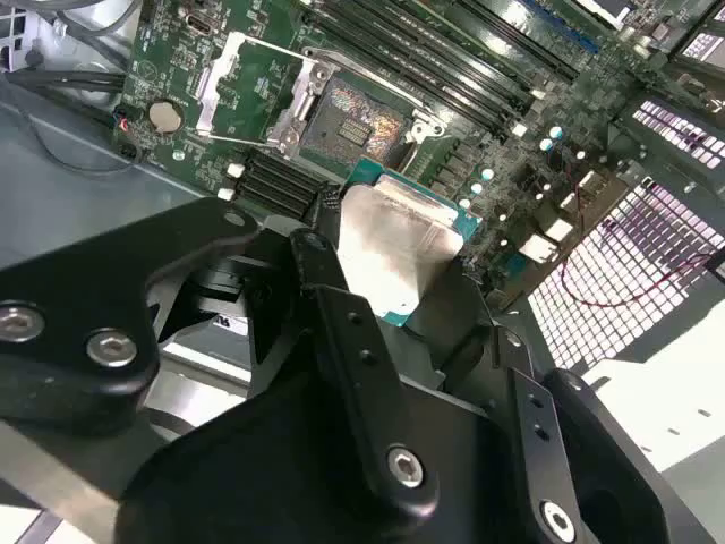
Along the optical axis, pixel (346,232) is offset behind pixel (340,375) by seven centimetres.
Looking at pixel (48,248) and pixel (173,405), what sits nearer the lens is pixel (48,248).
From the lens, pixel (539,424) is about nine centimetres away.
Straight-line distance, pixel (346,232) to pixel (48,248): seventeen centimetres.
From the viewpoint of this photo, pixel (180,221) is nine centimetres away.
